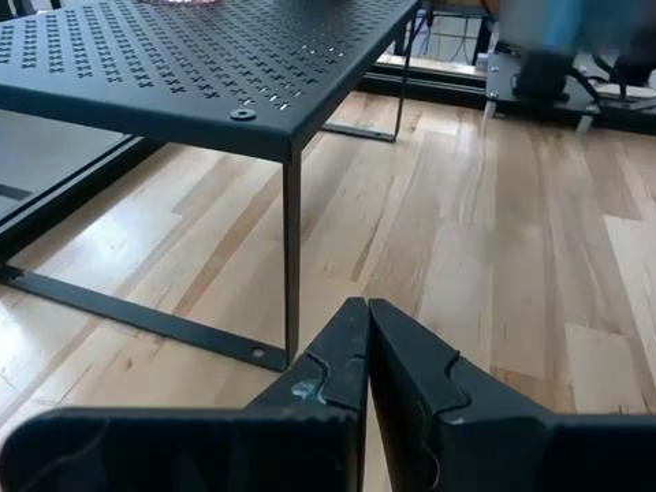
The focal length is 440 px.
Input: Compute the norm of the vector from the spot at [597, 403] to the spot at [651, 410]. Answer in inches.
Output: 1.1
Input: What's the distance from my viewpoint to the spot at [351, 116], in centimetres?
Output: 52.7
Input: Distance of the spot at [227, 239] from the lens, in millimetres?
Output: 334
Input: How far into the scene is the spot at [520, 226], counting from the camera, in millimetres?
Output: 366
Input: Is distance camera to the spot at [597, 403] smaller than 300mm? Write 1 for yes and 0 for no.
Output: 1
